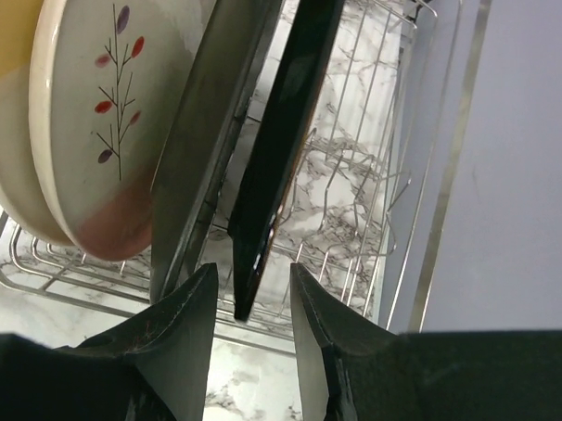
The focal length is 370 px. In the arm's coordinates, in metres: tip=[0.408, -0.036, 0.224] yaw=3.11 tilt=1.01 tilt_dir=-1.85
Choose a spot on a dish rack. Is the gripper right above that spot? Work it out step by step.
Dish rack: pixel (59, 274)
Going straight down, the gripper lands at: (252, 272)
Gap right in the picture: about -0.104 m
Gap up in the picture: about -0.006 m
Picture right, in the arm's axes = (cos(yaw), sin(yaw)) = (cos(3.11), sin(3.11)) = (-1.000, 0.032)
Picture up, in the arm's axes = (-sin(yaw), cos(yaw)) = (-0.032, -1.000)
Move = gap right * picture right + gap up * picture up = -0.104 * (-1.000, 0.032) + (-0.006) * (-0.032, -1.000) = (0.104, 0.003) m
Goal = tip + move = (0.408, -0.036) + (0.104, 0.003) = (0.512, -0.033) m
Length of the move = sqrt(0.104^2 + 0.003^2) = 0.104 m
Lined up (within 0.02 m)? 0.104 >= 0.02, so no
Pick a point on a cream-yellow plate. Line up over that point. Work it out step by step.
Cream-yellow plate: pixel (2, 25)
Going straight down, the gripper lands at: (252, 272)
Gap right in the picture: about -0.093 m
Gap up in the picture: about 0.090 m
Picture right, in the arm's axes = (cos(yaw), sin(yaw)) = (cos(3.11), sin(3.11)) = (-1.000, 0.032)
Picture up, in the arm's axes = (-sin(yaw), cos(yaw)) = (-0.032, -1.000)
Move = gap right * picture right + gap up * picture up = -0.093 * (-1.000, 0.032) + 0.090 * (-0.032, -1.000) = (0.090, -0.093) m
Goal = tip + move = (0.408, -0.036) + (0.090, -0.093) = (0.498, -0.129) m
Length of the move = sqrt(0.090^2 + (-0.093)^2) = 0.129 m
Lined up before moving (within 0.02 m)? 0.129 >= 0.02, so no
